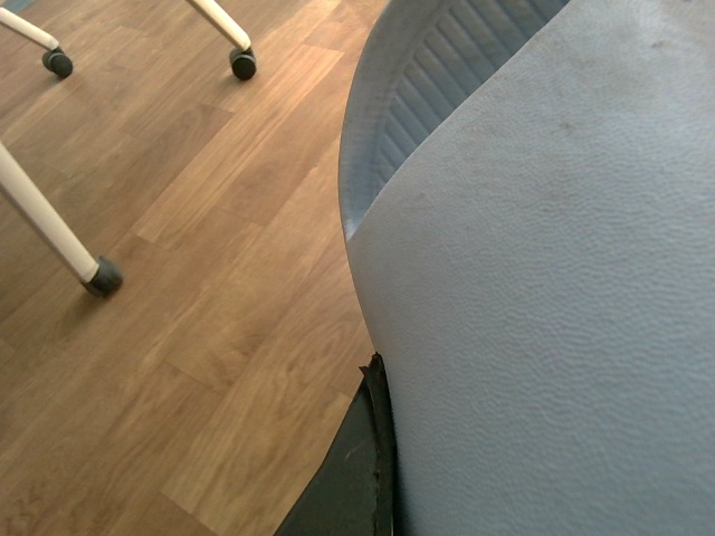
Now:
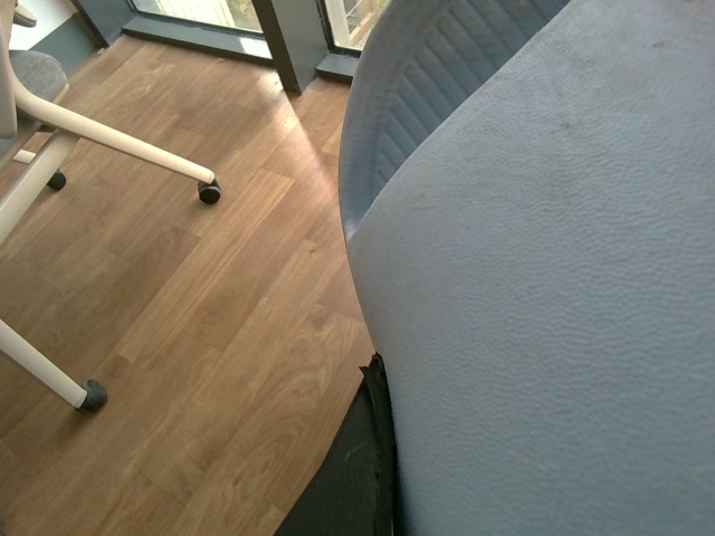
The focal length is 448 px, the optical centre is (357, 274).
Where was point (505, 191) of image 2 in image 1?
moved
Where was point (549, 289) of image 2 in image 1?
moved
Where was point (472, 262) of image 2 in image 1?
moved
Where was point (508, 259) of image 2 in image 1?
moved
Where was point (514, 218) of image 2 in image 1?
moved
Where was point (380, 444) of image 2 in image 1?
on the gripper
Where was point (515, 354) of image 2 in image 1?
moved
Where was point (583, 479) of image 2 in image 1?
moved
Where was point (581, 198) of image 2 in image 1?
moved
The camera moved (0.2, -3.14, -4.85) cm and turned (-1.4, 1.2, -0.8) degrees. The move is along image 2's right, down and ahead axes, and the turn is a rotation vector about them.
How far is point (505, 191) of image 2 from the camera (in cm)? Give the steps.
Match in image 1: it moved, so can't triangulate
Estimated depth: about 6.7 cm
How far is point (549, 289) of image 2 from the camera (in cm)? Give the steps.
Match in image 1: it moved, so can't triangulate
Estimated depth: about 6.2 cm
